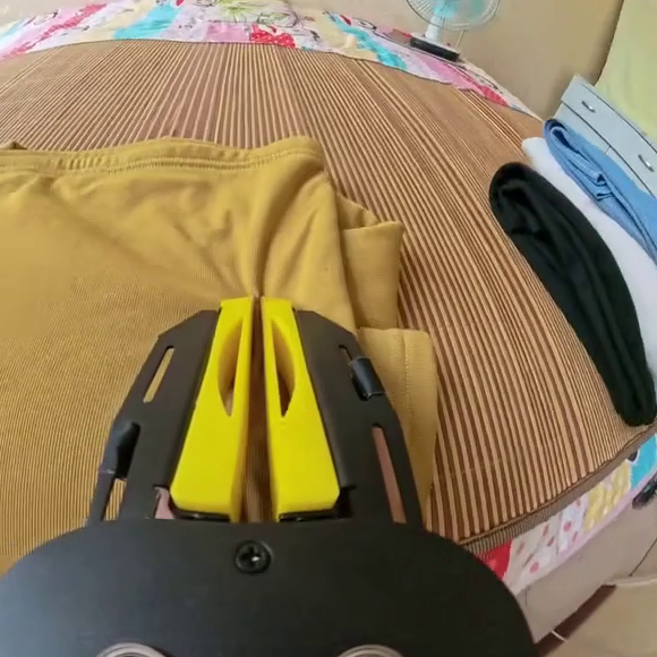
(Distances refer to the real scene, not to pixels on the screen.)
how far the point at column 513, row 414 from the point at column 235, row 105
Estimated: 44.0 cm.
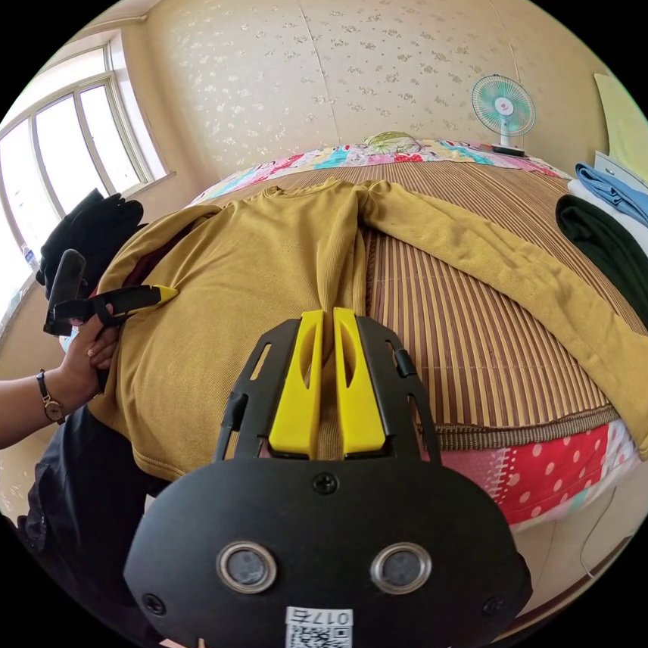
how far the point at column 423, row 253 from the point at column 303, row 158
Estimated: 134.3 cm.
